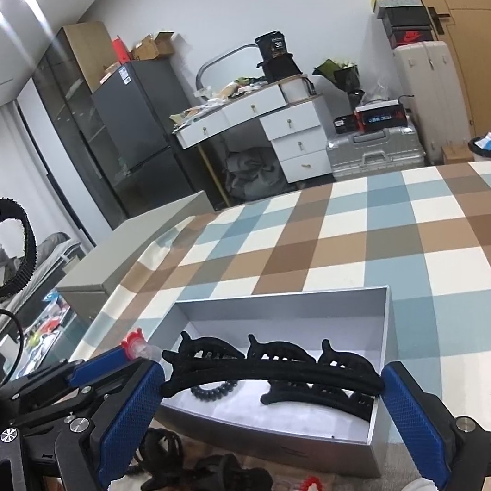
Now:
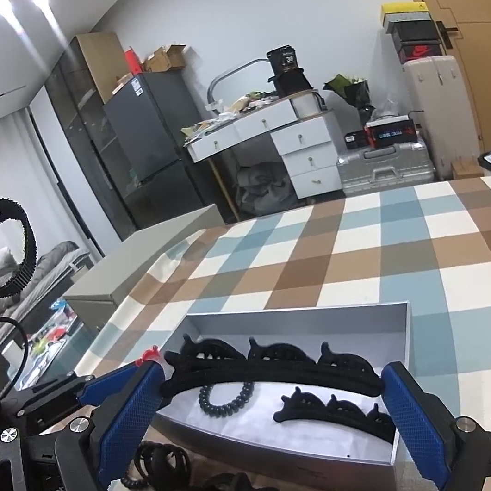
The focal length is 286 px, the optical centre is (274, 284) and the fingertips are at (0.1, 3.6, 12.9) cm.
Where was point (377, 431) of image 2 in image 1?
[359, 412]
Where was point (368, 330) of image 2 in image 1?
[350, 314]
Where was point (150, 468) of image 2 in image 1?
[144, 452]
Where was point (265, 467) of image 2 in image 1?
[252, 447]
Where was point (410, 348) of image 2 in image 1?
[389, 331]
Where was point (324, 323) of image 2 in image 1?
[310, 308]
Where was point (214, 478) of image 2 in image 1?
[204, 460]
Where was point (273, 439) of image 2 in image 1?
[261, 421]
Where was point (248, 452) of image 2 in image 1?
[237, 433]
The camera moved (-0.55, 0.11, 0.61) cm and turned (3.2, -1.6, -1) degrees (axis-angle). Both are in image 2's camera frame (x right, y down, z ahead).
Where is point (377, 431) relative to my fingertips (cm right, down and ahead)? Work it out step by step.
In image 1: (359, 412)
Lens distortion: too large to triangulate
Depth by eye ≈ 14.3 cm
Right of the camera ≈ 6.0 cm
Down from the camera ≈ 8.6 cm
From the fingertips = (right, down, depth) - fingertips = (6.0, 8.6, 14.3) - (0.1, 3.6, 12.9) = (5.9, 5.0, 1.4) cm
Between the fingers? no
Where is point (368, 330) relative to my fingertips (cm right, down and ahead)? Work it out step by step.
In image 1: (350, 314)
Lens distortion: too large to triangulate
Depth by eye ≈ 17.4 cm
Right of the camera ≈ 6.0 cm
Down from the camera ≈ 3.0 cm
From the fingertips = (right, down, depth) - fingertips = (6.0, 3.0, 17.4) - (0.1, 3.6, 12.9) = (5.9, -0.6, 4.5) cm
Between the fingers? no
